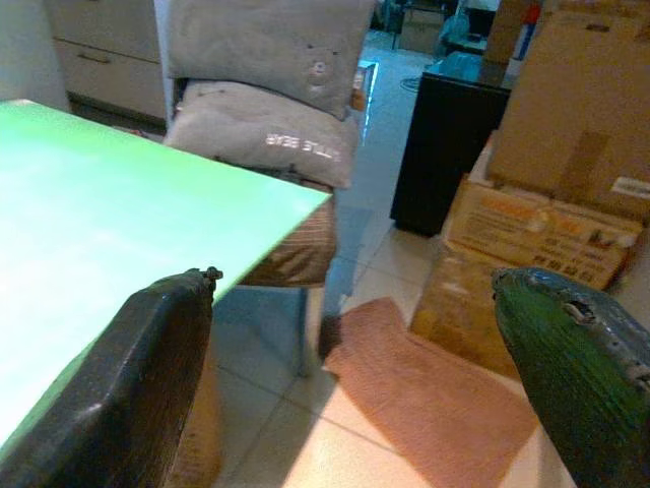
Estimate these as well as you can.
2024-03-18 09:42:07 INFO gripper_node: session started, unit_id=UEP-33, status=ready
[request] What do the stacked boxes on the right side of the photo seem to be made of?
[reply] They seem to be made of cardboard.
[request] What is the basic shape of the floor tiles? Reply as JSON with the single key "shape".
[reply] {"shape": "square"}
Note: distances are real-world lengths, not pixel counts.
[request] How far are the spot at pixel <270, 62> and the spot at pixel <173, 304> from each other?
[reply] 88.6 cm
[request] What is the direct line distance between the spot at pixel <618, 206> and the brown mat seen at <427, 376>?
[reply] 53.5 cm
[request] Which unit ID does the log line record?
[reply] The log line records the unit ID UEP-33.
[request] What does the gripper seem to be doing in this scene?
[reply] The open, empty gripper seems to be moving through a cluttered room beside a table, without handling anything yet.
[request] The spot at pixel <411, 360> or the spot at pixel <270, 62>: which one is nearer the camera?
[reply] the spot at pixel <270, 62>
